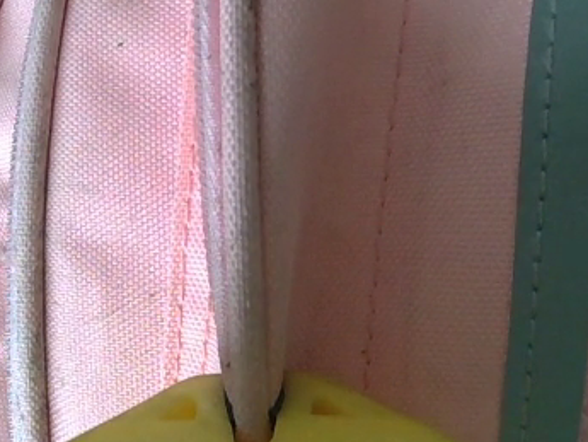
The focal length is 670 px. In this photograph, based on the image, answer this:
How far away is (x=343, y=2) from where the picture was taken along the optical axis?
9.9 centimetres

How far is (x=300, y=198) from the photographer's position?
97 millimetres

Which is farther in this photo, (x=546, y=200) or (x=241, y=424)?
(x=546, y=200)

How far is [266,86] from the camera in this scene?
0.291 feet

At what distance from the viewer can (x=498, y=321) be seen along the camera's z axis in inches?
4.16

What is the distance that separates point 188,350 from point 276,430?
0.037m

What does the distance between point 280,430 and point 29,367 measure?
0.056m

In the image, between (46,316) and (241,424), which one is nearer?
(241,424)

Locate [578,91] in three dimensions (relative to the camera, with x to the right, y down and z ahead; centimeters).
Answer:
(4.2, -1.9, 10.0)

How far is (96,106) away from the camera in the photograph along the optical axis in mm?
113

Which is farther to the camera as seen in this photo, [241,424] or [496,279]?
[496,279]

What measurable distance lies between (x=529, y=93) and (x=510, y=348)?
0.039m

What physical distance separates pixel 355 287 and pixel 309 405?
2.9 centimetres

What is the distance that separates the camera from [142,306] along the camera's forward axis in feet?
0.366

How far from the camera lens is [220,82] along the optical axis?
0.282ft

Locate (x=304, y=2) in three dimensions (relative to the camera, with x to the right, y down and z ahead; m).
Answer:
(0.001, -0.031, 0.092)

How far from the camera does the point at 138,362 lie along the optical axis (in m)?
0.112

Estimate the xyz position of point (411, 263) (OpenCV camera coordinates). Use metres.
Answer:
(0.019, 0.007, 0.110)

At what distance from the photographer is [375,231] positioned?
110 millimetres

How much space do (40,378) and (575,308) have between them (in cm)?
8.6
